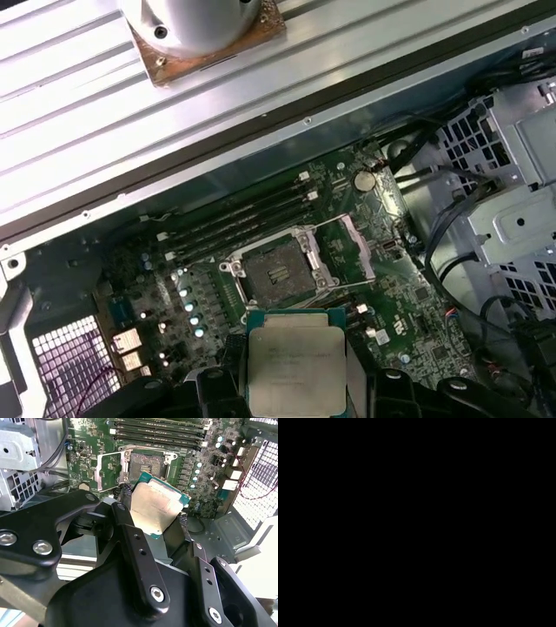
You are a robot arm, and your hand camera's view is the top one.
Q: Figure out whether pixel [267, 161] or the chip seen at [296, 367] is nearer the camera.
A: Closer: the chip seen at [296, 367]
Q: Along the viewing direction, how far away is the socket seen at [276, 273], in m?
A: The depth is 0.336 m.
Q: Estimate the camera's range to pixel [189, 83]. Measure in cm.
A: It's 37.4 cm away.
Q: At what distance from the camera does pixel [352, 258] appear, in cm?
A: Roughly 33.8 cm from the viewpoint.
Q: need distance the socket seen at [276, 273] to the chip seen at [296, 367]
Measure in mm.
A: Approximately 188 mm.
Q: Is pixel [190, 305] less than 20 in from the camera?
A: yes
